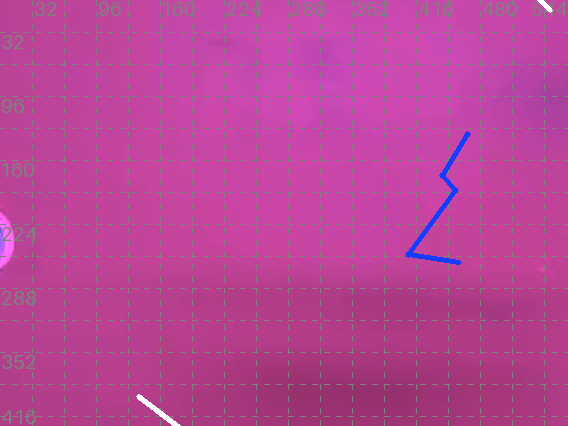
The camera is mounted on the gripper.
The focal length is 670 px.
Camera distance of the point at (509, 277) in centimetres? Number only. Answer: 56.4
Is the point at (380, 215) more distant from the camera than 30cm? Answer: yes
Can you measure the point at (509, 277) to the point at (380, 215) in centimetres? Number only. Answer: 12.6
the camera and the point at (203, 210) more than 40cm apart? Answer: yes
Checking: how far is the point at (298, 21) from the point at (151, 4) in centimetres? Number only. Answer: 12.1
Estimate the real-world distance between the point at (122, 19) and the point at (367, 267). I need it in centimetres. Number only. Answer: 29.0
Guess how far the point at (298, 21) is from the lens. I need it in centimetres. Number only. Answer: 56.4
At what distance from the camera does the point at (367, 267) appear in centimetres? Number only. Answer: 57.4
